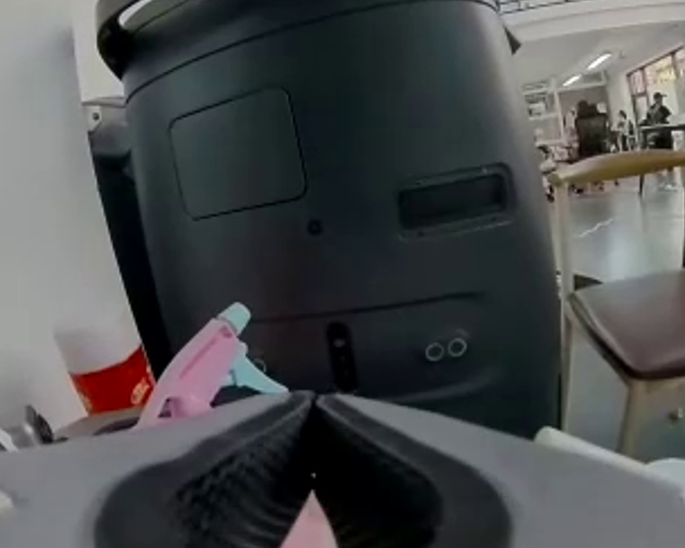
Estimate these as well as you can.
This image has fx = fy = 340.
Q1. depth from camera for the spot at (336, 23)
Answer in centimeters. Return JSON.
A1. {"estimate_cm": 29.4}

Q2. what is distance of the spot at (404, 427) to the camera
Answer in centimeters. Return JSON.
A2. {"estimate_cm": 8.7}

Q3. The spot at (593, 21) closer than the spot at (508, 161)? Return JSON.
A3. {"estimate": false}

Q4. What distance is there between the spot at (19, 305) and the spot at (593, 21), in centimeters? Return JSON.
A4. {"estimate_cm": 611.0}

